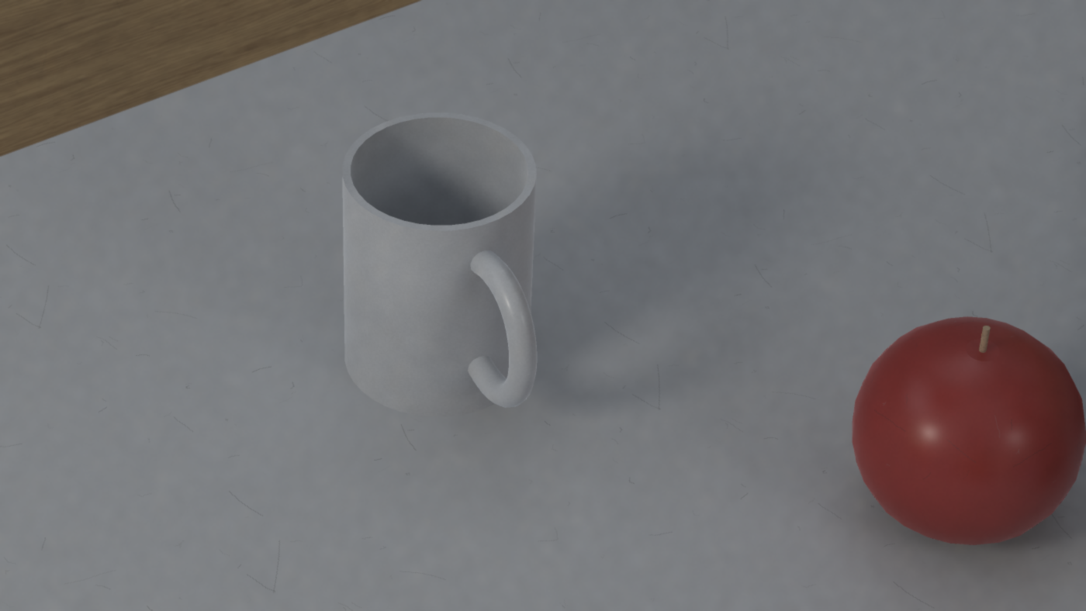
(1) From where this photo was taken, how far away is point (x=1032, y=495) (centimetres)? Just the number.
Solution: 97.9
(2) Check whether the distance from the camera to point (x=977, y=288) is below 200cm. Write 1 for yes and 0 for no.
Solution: 1
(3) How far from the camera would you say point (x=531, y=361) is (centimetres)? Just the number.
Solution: 100.7
